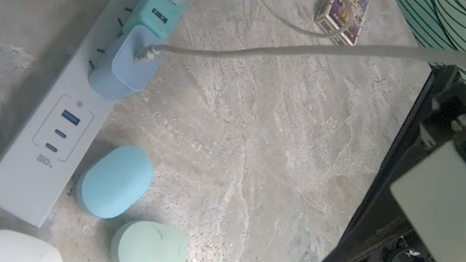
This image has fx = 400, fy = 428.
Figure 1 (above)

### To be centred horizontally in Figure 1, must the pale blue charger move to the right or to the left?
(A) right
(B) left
(A) right

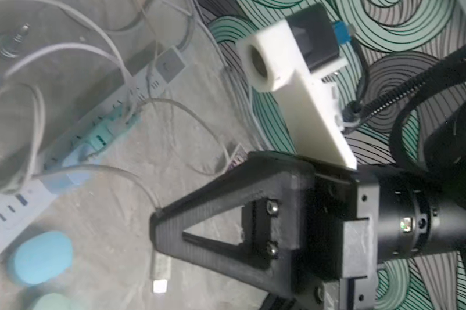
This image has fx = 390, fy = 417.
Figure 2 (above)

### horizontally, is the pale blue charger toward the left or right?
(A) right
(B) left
(B) left

